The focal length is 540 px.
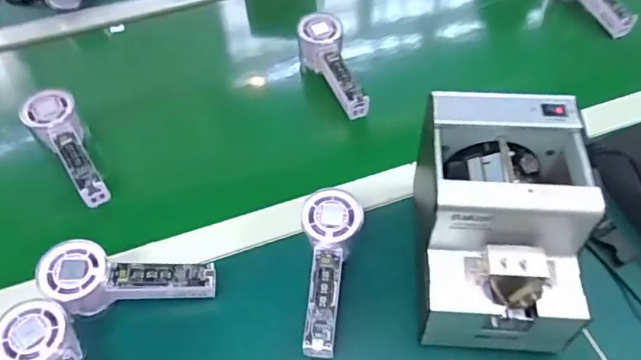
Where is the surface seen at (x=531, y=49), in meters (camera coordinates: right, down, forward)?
(0.668, -0.415, 1.690)

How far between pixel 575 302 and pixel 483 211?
104 mm

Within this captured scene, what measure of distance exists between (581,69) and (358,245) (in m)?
1.382

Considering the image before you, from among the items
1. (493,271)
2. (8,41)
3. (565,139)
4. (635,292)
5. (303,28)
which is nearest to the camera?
(493,271)

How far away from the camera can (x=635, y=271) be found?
0.511m

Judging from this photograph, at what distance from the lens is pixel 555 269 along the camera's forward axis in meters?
0.433

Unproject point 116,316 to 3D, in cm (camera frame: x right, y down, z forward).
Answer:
(-19.3, 13.0, 51.2)

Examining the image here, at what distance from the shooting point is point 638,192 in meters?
0.547

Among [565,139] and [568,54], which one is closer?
[565,139]

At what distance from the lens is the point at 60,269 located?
0.475 m

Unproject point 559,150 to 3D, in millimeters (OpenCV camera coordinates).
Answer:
(208, -26, 464)

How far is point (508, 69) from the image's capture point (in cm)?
176.2

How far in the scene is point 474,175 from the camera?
0.447 metres

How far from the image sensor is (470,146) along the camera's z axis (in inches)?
18.61

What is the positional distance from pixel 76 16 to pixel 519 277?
778mm

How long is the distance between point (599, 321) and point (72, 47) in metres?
0.840

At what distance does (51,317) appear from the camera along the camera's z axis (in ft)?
1.490

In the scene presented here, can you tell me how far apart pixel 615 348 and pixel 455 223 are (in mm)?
240

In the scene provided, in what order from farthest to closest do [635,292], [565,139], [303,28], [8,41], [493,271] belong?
[8,41] > [303,28] > [635,292] > [565,139] > [493,271]

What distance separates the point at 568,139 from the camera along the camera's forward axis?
0.450m

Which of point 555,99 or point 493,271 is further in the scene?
point 555,99

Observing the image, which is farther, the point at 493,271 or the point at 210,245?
the point at 210,245

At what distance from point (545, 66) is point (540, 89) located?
0.087 metres
